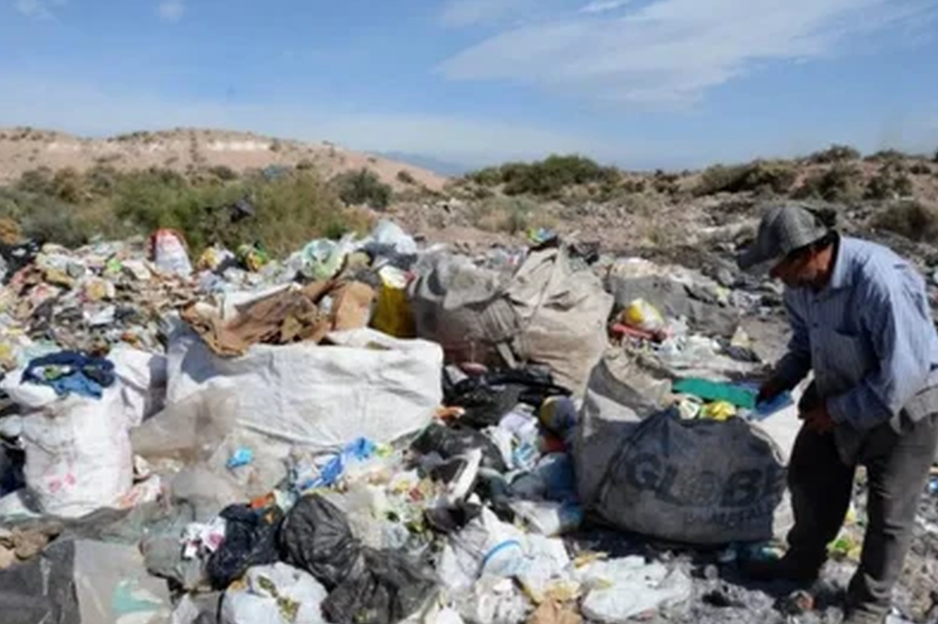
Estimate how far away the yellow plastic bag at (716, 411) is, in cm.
349.2
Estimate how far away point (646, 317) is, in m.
5.375
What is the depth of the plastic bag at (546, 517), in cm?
333.8
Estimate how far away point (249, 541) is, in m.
2.965
